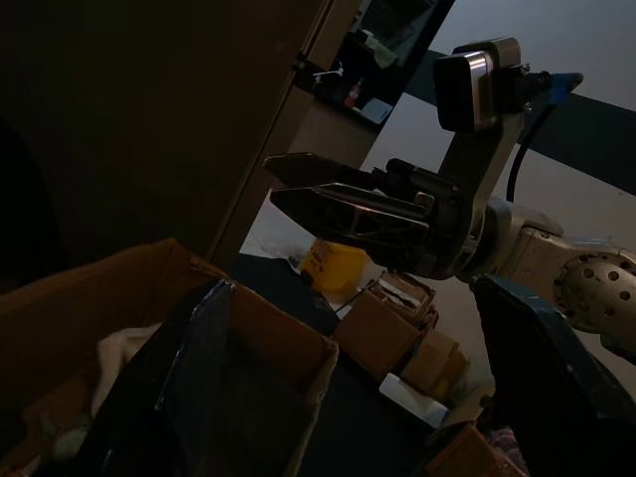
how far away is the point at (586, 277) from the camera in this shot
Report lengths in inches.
The point at (586, 277) sits about 9.3 inches away.
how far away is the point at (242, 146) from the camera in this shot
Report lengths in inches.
The point at (242, 146) sits about 25.8 inches away.
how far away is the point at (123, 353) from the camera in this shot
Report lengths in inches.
The point at (123, 353) sits about 18.0 inches away.
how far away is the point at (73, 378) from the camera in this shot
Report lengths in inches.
The point at (73, 378) sits about 18.8 inches away.
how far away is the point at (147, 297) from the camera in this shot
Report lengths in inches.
The point at (147, 297) sits about 22.4 inches away.
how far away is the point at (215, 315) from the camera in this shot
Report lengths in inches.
The point at (215, 315) sits about 3.6 inches away.
